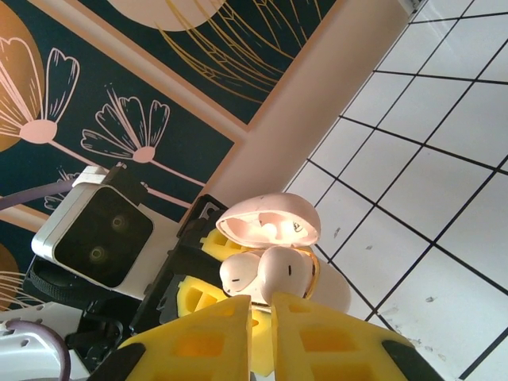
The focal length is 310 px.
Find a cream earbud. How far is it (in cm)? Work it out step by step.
Location: (282, 271)
Edge pixels: (259, 278), (307, 267)
Size in pixels = √((307 - 259)² + (278 - 267)²) = 49 px
Actual size ≈ 1.9 cm
Distance from the camera = focal length · actual size / size in pixels = 310 · 1.9 / 49 = 12.0 cm
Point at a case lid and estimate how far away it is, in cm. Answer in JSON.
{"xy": [291, 226], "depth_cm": 12.7}
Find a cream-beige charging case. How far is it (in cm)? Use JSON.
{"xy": [275, 224], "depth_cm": 13.0}
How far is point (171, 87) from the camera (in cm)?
55.9
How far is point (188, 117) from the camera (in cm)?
58.9
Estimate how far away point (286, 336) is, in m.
0.064
